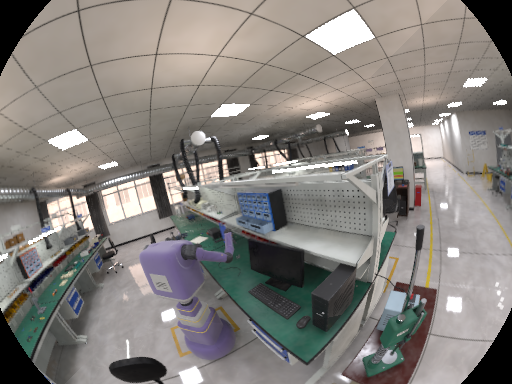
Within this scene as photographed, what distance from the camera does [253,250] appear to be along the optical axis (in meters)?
1.319

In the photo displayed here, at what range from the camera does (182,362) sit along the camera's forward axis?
1.005 metres

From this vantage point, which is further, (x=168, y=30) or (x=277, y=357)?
(x=277, y=357)

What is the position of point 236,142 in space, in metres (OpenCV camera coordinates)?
(-0.848, -2.153, 7.122)

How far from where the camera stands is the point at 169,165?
18.290 ft

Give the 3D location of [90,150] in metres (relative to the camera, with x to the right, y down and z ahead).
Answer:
(-3.333, -0.836, 2.169)

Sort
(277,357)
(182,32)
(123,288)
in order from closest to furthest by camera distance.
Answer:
(182,32) → (277,357) → (123,288)

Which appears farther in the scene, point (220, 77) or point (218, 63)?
point (220, 77)

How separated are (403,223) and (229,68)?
4213 mm

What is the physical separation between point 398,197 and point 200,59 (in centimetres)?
373.0

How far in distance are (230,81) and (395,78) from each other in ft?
9.500

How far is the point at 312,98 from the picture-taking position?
9.881ft

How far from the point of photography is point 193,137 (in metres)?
2.742

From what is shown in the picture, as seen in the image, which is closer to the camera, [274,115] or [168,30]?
[168,30]

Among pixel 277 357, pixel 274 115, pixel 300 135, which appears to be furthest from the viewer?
pixel 300 135

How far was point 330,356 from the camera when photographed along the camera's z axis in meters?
0.697

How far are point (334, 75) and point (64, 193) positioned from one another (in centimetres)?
649.5

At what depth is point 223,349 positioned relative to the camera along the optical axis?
3.704 ft

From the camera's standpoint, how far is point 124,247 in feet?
15.814

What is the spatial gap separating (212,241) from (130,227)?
529.0cm

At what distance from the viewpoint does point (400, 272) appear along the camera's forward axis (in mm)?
1546

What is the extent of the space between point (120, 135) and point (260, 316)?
341.2 centimetres

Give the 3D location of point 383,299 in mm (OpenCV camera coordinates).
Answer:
(1497, 1262, 1299)
